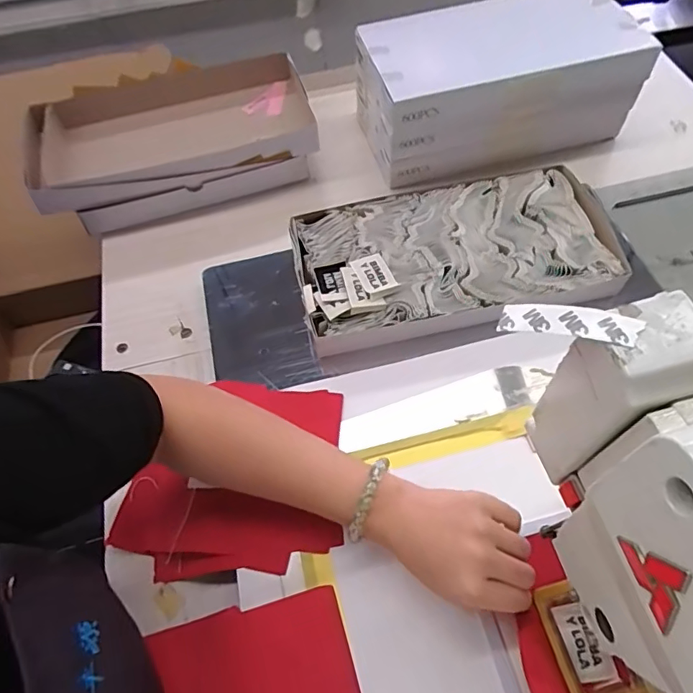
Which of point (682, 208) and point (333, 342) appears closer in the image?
point (333, 342)

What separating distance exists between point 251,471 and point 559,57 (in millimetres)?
575

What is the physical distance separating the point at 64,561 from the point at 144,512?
152mm

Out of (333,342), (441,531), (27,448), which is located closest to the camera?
(27,448)

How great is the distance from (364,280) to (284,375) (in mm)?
120

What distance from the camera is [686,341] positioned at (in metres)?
0.21

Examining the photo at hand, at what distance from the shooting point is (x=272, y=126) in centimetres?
67.3

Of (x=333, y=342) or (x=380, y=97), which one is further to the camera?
(x=380, y=97)

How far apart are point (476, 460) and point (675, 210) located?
1.340ft

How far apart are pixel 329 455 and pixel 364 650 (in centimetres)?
14.5

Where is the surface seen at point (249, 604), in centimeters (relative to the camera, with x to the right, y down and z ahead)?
(-7.4, 19.9, 39.6)

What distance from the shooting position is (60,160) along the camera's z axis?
2.157 ft

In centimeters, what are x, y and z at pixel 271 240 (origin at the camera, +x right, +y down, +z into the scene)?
(-8.8, -12.4, 60.4)

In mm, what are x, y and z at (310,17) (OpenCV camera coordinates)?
(-71, -639, 1001)

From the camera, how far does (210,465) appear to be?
15.57 inches

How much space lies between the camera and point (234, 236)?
0.61 meters

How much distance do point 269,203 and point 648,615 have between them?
1.814 ft

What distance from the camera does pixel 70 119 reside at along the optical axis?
66.0cm

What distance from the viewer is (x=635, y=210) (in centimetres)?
60.5

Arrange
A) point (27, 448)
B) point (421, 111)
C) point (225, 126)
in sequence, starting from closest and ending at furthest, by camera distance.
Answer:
point (27, 448) → point (421, 111) → point (225, 126)

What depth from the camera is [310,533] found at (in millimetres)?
416

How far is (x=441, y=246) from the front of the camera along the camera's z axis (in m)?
0.52

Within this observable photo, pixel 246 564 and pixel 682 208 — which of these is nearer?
pixel 246 564
